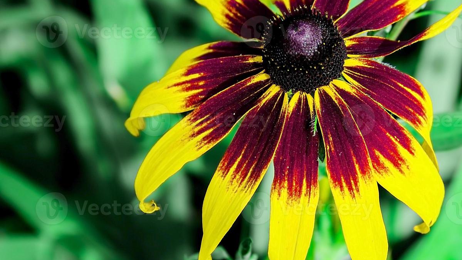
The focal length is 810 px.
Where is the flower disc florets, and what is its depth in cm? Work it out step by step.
Position in the image: (303, 51)
Edge pixels: (266, 28), (341, 72)
Size in pixels = √((341 − 266)² + (72 − 28)²) = 87 px
Actual size ≈ 2.0 cm
Distance = focal length × actual size ÷ size in pixels = 810 × 2.0 ÷ 87 = 18.6 cm
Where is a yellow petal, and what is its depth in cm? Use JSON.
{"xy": [239, 173], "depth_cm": 17.9}
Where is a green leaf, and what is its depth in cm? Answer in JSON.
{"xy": [456, 129], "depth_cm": 20.3}
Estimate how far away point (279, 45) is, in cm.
18.8
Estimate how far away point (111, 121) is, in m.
0.30
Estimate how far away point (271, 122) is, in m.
0.19
